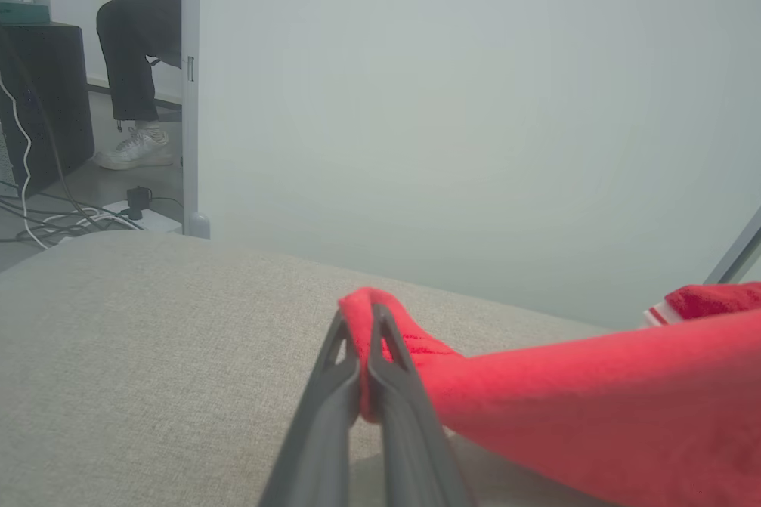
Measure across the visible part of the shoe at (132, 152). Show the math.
Real size ≈ 15.0 cm
Opposite edges: (130, 128), (134, 167)
Size in the image = √((134 - 130)² + (167 - 128)²) = 39 px
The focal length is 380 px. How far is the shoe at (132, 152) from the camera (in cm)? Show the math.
Depth = focal length × real size / size in the image = 380 × 15.0 / 39 = 146.2 cm
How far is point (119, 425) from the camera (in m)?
0.199
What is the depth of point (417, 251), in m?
0.699
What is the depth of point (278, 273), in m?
0.366
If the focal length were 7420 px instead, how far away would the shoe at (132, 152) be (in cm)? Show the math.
Depth = focal length × real size / size in the image = 7420 × 15.0 / 39 = 2853.8 cm
